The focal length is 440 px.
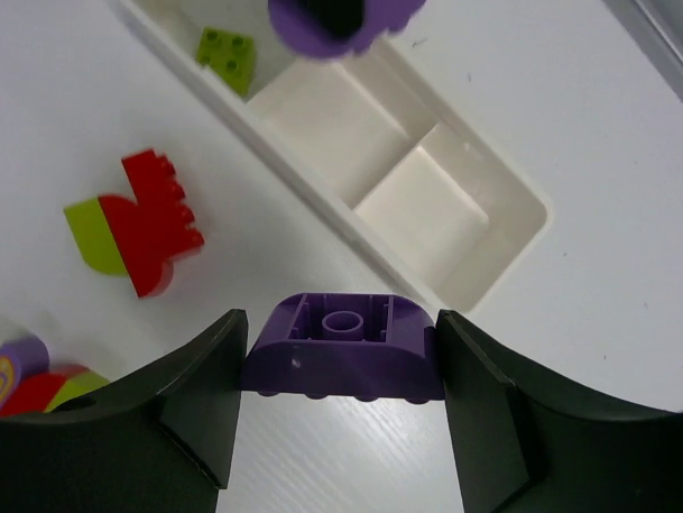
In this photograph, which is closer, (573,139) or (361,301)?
(361,301)

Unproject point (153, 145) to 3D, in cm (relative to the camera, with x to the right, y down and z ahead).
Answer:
(-12.1, -7.1, 28.5)

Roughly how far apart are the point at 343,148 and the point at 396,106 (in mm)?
45

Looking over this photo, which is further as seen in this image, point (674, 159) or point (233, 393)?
point (674, 159)

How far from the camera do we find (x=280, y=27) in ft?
0.52

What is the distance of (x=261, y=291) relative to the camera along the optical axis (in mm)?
289

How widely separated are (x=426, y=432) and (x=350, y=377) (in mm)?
200

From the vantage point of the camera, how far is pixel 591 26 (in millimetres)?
343

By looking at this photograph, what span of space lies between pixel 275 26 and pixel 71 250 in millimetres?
200

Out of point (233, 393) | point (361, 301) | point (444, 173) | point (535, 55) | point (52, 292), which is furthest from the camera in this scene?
point (535, 55)

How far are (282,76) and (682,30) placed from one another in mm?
349

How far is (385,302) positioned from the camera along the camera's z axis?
15.0cm

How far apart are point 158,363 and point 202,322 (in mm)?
190

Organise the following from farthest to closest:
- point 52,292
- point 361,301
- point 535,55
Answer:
point 535,55 > point 52,292 > point 361,301

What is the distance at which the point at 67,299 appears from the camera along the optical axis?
271mm

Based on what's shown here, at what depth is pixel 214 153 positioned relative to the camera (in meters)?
0.29

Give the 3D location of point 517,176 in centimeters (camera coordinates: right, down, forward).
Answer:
(10.5, -4.7, 25.9)

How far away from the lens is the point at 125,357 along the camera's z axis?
27.3 cm

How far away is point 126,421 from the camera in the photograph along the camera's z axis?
6.5 cm

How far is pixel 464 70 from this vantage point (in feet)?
1.06

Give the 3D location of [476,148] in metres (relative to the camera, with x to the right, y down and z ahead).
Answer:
(0.082, -0.066, 0.267)

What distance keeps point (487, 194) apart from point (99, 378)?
10.67 inches
